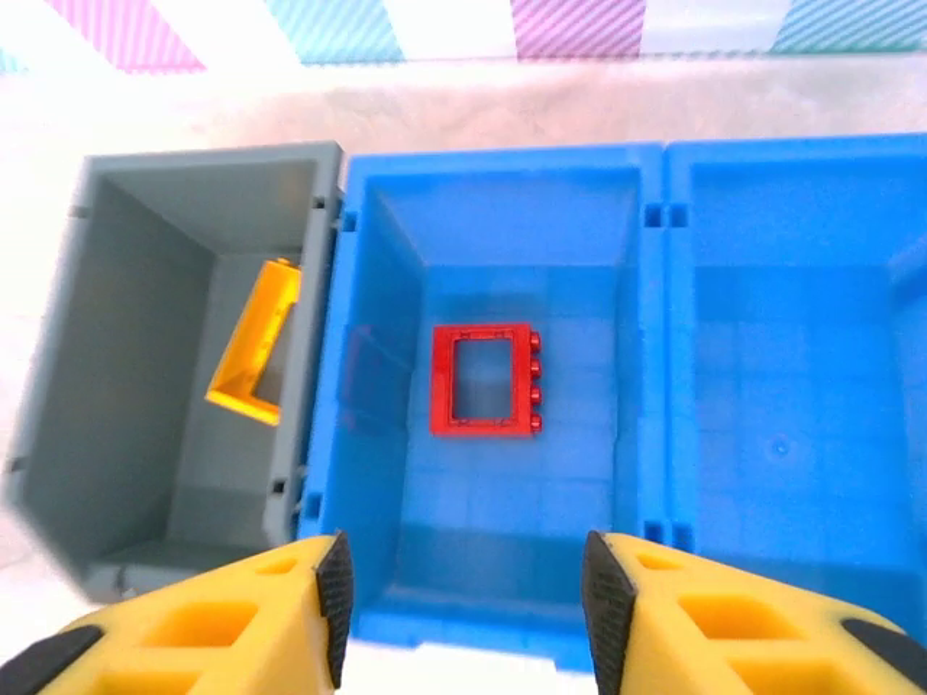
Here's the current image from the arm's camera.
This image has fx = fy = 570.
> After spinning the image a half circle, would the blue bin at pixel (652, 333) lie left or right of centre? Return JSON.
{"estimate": "left"}
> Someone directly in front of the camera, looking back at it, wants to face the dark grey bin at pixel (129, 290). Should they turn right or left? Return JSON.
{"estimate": "right"}
